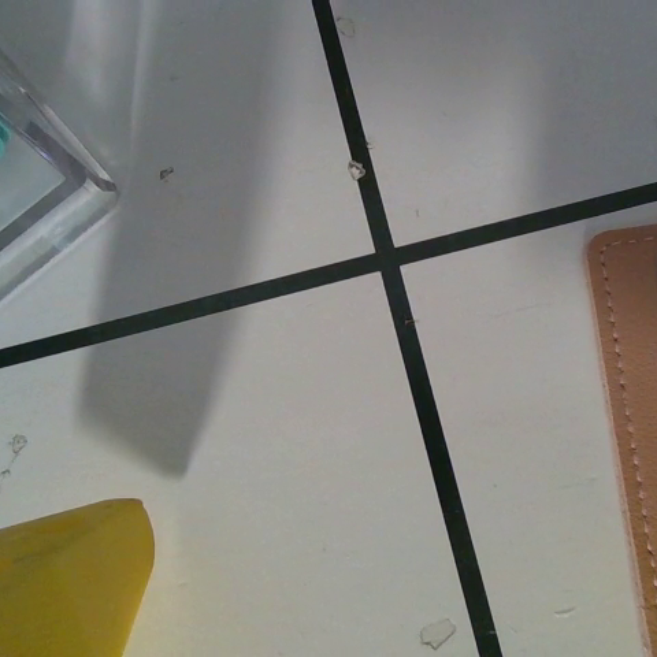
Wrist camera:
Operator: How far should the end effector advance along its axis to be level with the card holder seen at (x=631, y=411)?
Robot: 0.5 inches.
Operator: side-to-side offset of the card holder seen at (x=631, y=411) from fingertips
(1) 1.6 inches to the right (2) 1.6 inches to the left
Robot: (1)
